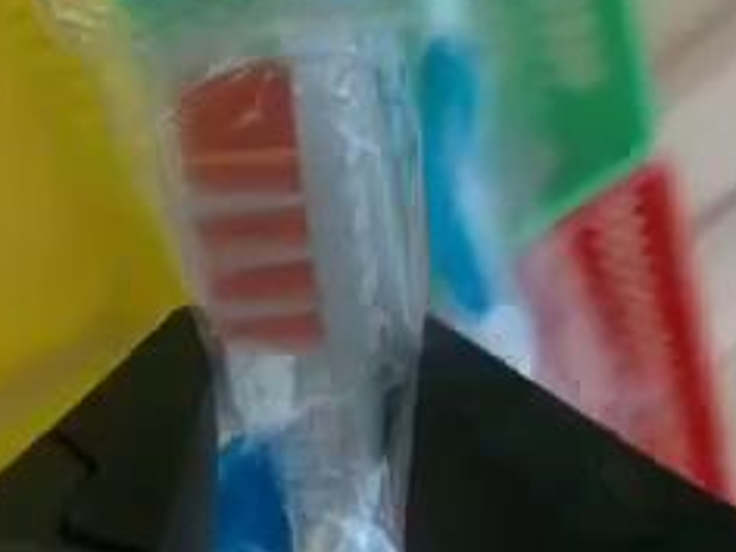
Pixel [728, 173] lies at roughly 36.9 cm from the camera.
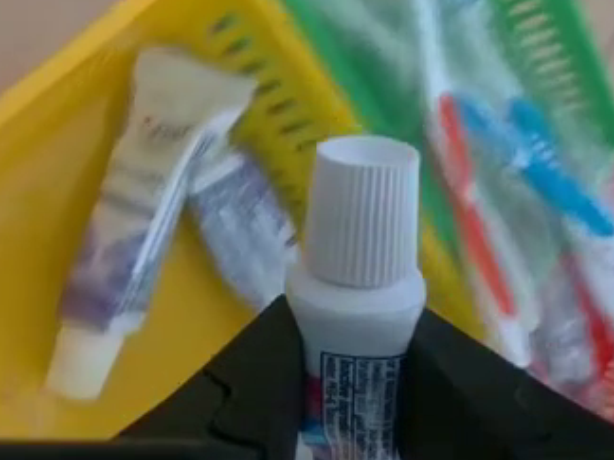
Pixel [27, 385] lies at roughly 17.4 cm from the camera.
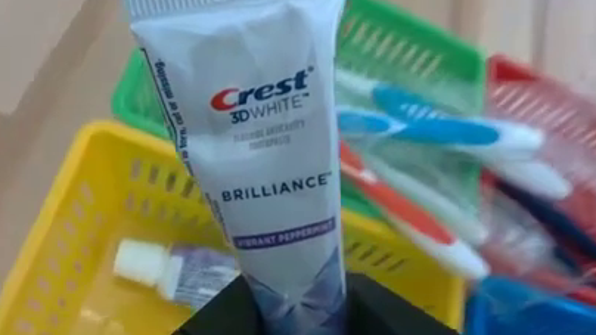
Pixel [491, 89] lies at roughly 23.9 cm from the camera.
